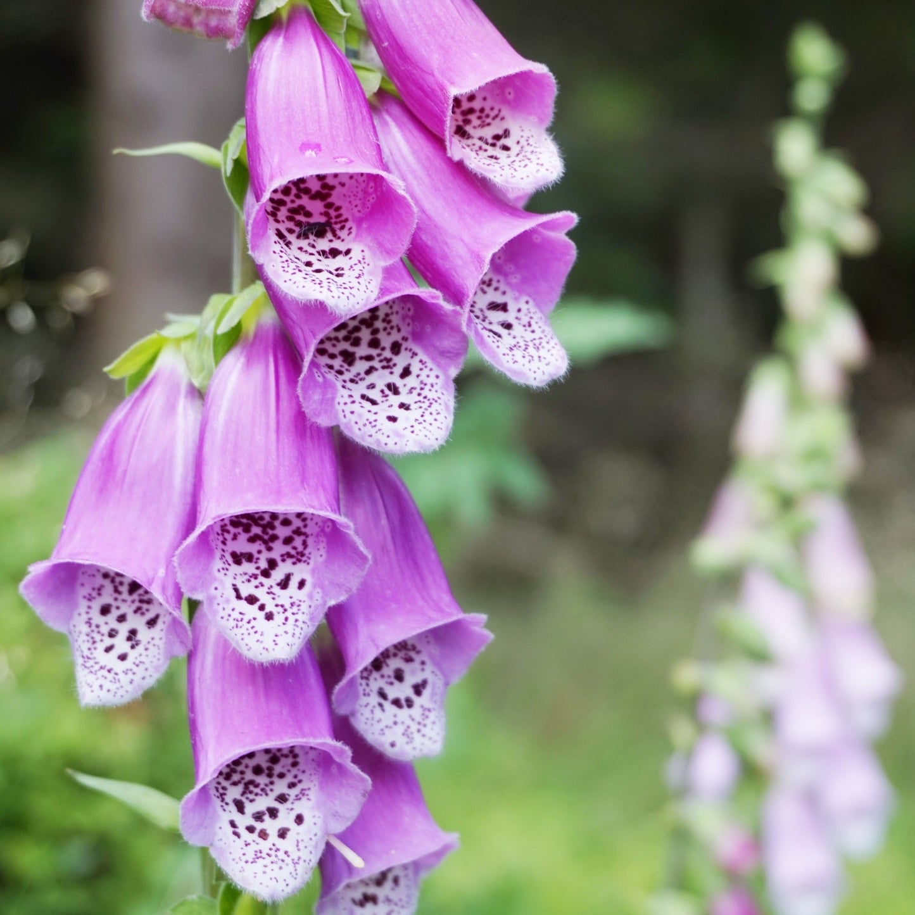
Prompt: How long is the flower tube near (127, 541) in actual size?
(A) 0.086 meters
(B) 0.011 meters
(C) 0.043 meters
(D) 0.021 meters
Response: (C) 0.043 meters

